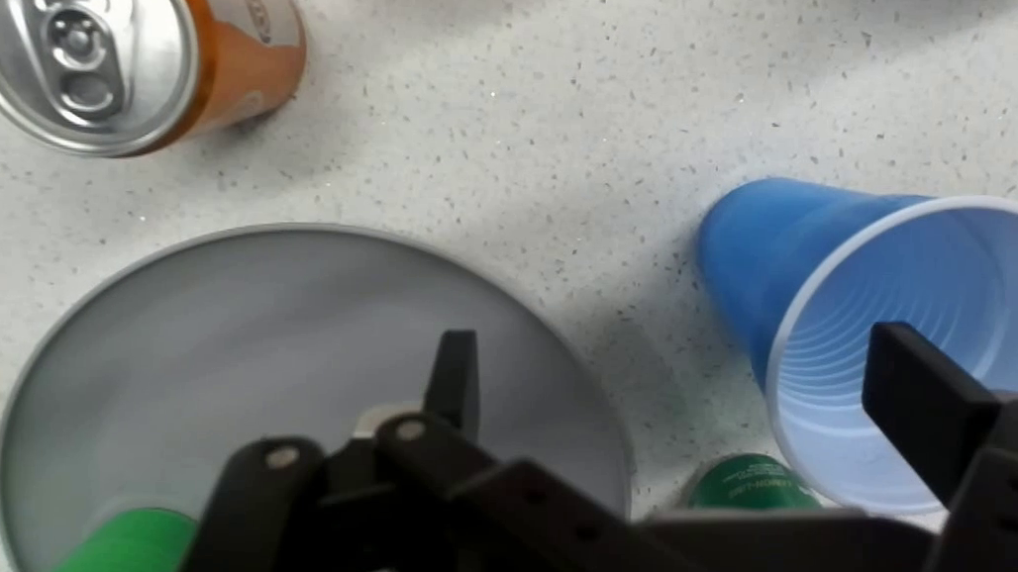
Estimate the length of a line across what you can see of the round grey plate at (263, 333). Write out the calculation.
Real size ≈ 23.2 cm
Edge pixels: (3, 422), (574, 356)
Size in the image = √((574 − 3)² + (422 − 356)²) = 575 px
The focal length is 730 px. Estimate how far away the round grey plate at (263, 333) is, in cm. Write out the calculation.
Distance = focal length × real size / size in the image = 730 × 23.2 / 575 = 29.5 cm
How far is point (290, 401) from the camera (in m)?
0.304
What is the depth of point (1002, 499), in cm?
9.1
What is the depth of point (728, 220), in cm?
26.7
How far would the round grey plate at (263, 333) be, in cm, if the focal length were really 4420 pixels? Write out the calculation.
Distance = focal length × real size / size in the image = 4420 × 23.2 / 575 = 178.3 cm
